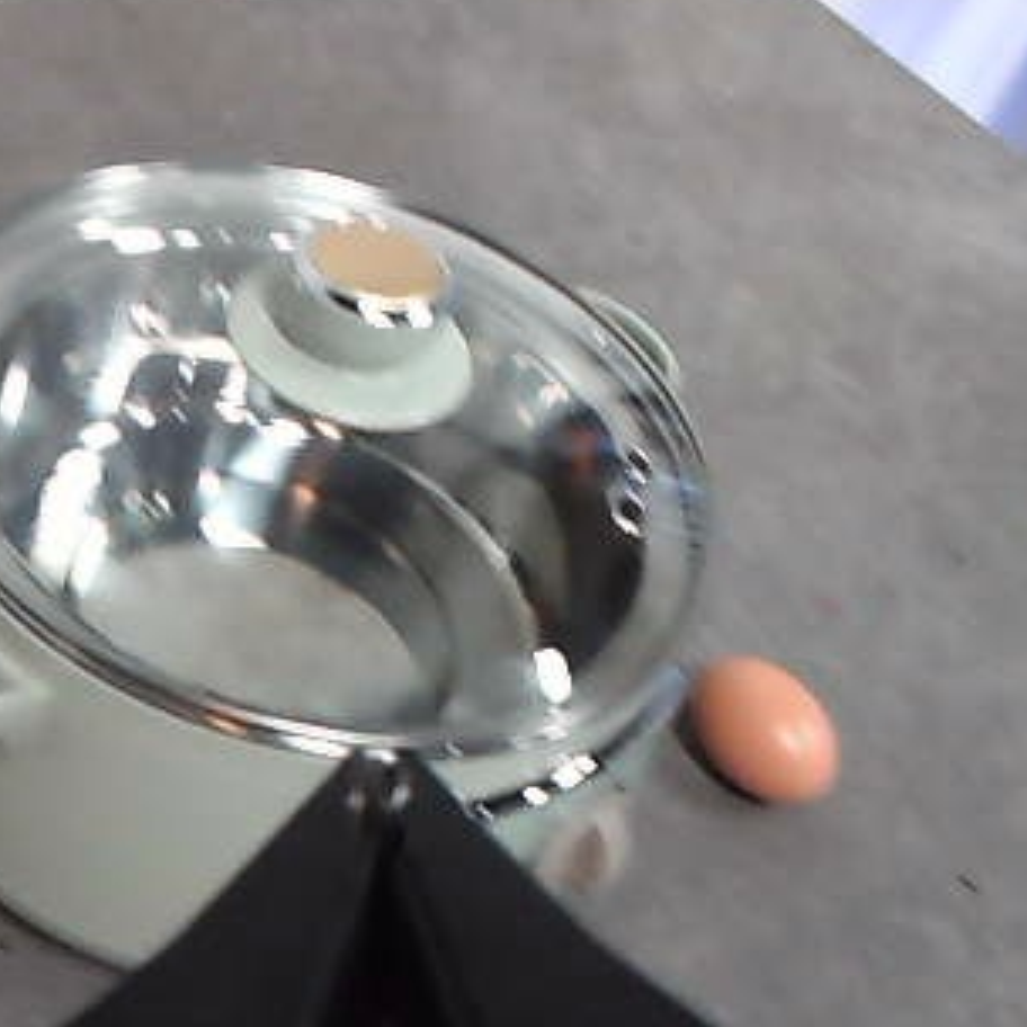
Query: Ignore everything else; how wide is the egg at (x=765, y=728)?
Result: 5.9 cm
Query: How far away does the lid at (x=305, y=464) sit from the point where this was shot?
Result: 56.1 cm
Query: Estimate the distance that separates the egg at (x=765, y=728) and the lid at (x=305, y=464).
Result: 19.0 cm
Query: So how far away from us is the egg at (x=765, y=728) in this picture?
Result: 54.7 cm
